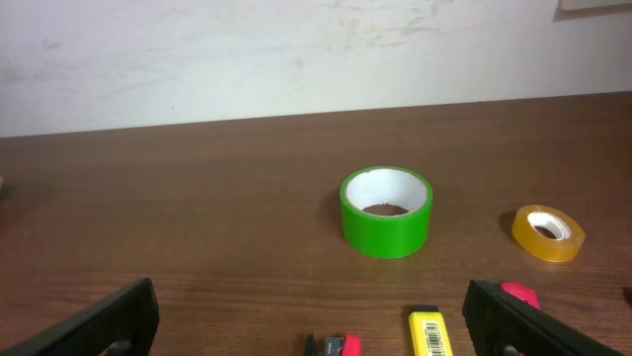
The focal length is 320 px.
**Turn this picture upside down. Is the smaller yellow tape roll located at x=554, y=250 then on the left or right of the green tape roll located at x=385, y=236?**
left

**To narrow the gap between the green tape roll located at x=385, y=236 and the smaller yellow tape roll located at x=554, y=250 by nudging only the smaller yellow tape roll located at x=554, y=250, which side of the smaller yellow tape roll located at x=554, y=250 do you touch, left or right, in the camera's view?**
right

